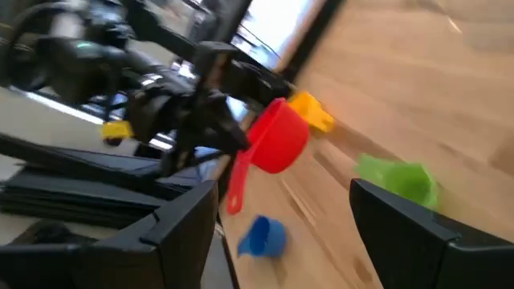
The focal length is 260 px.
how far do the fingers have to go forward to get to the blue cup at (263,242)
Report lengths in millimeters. The blue cup at (263,242) lies ahead of the gripper tips, along the gripper axis, by 309 mm.
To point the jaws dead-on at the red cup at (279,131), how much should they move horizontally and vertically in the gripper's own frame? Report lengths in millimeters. The sideways and vertical offset from the gripper's axis to the red cup at (279,131) is 7 mm to the right and 26 mm down.
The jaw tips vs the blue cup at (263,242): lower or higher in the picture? The jaw tips are higher in the picture.
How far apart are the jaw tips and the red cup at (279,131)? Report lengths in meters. The Euclidean distance from the gripper fingertips to the red cup at (279,131) is 0.166 m.
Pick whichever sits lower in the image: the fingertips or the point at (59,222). The point at (59,222) is lower in the image.
